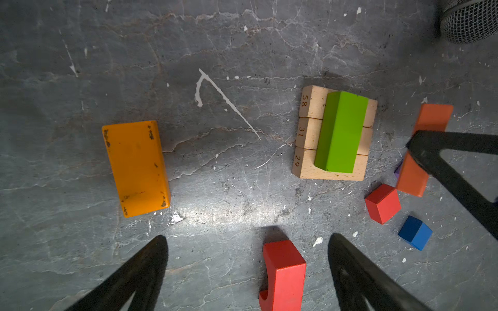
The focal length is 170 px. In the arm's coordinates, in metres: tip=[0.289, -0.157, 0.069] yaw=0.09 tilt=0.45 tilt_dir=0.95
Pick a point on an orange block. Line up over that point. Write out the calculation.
Orange block: at (132, 139)
Spot straight below the gripper: (226, 201)
Offset right in the image ≈ -0.063 m
Offset up in the image ≈ 0.053 m
Image right, in the arm's axes = (cos(yaw), sin(yaw)) = (cos(0.09), sin(0.09)) = (0.996, 0.090)
Image up, in the arm's axes = (-sin(yaw), cos(yaw)) = (-0.090, 0.996)
Move = offset right · image right + offset up · image up = -0.063 · (0.996, 0.090) + 0.053 · (-0.090, 0.996) = (-0.068, 0.047) m
Target = tip + move = (0.289, -0.157) + (-0.068, 0.047) = (0.221, -0.110) m
Length of the move = √((-0.068)² + 0.047²) = 0.083 m
Lined up to begin with (within 0.02 m)? 0.083 ≥ 0.02, so no
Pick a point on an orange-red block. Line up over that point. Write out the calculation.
Orange-red block: at (284, 260)
Spot straight below the gripper: (226, 201)
Offset right in the image ≈ 0.046 m
Offset up in the image ≈ -0.048 m
Image right, in the arm's axes = (cos(yaw), sin(yaw)) = (cos(0.09), sin(0.09)) = (0.996, 0.090)
Image up, in the arm's axes = (-sin(yaw), cos(yaw)) = (-0.090, 0.996)
Move = offset right · image right + offset up · image up = 0.046 · (0.996, 0.090) + (-0.048) · (-0.090, 0.996) = (0.050, -0.044) m
Target = tip + move = (0.289, -0.157) + (0.050, -0.044) = (0.339, -0.201) m
Length of the move = √(0.050² + (-0.044)²) = 0.067 m
Lined up to begin with (within 0.02 m)? 0.067 ≥ 0.02, so no
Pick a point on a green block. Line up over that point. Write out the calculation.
Green block: at (345, 111)
Spot straight below the gripper: (226, 201)
Offset right in the image ≈ 0.089 m
Offset up in the image ≈ 0.070 m
Image right, in the arm's axes = (cos(yaw), sin(yaw)) = (cos(0.09), sin(0.09)) = (0.996, 0.090)
Image up, in the arm's axes = (-sin(yaw), cos(yaw)) = (-0.090, 0.996)
Move = offset right · image right + offset up · image up = 0.089 · (0.996, 0.090) + 0.070 · (-0.090, 0.996) = (0.082, 0.078) m
Target = tip + move = (0.289, -0.157) + (0.082, 0.078) = (0.371, -0.079) m
Length of the move = √(0.082² + 0.078²) = 0.113 m
Lined up to begin with (within 0.02 m)? 0.113 ≥ 0.02, so no
